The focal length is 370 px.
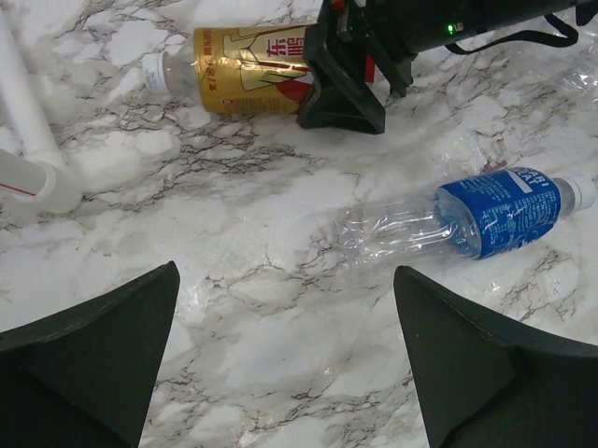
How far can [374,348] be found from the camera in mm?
303

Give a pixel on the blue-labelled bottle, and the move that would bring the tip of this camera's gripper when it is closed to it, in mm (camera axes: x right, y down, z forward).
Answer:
(495,215), offset (146, -28, 113)

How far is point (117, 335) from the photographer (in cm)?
10.1

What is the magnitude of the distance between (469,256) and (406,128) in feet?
0.431

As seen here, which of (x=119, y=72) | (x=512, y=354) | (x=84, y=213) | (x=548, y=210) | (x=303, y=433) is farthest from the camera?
(x=119, y=72)

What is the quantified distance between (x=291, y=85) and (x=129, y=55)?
0.570 feet

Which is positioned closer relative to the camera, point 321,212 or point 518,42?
point 321,212

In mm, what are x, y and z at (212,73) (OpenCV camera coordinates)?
(-67, -117, 274)

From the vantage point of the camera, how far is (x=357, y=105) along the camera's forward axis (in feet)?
0.818

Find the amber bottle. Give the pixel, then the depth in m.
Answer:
[248,70], 0.272 m

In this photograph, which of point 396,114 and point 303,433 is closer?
point 303,433

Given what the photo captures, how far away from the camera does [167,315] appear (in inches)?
5.45

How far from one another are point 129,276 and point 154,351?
203 mm

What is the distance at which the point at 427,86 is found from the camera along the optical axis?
34.5 cm

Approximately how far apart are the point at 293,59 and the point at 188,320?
0.222 metres

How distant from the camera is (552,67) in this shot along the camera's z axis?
0.353 meters

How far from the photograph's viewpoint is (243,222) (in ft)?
1.039

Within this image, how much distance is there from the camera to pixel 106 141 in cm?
32.4

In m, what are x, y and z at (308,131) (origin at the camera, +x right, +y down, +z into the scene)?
(0.006, -0.089, 0.333)
